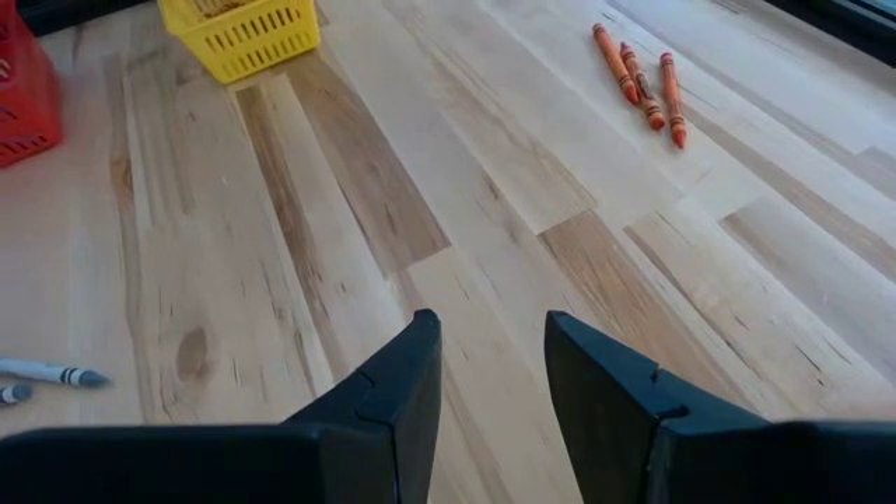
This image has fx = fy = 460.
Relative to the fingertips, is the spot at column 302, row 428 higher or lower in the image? lower
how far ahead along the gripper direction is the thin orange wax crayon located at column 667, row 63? roughly 0.250 m
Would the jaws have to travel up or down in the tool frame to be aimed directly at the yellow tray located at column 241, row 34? up
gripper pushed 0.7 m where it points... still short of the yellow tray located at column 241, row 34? nope
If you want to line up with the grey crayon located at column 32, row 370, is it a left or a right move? left
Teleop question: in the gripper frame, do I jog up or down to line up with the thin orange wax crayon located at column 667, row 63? up
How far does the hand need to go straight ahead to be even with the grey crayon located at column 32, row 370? roughly 0.108 m
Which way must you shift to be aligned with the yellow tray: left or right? left
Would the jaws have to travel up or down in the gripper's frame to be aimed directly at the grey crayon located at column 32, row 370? down
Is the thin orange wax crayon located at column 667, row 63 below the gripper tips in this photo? nope
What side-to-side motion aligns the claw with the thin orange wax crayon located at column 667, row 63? right 0.137 m
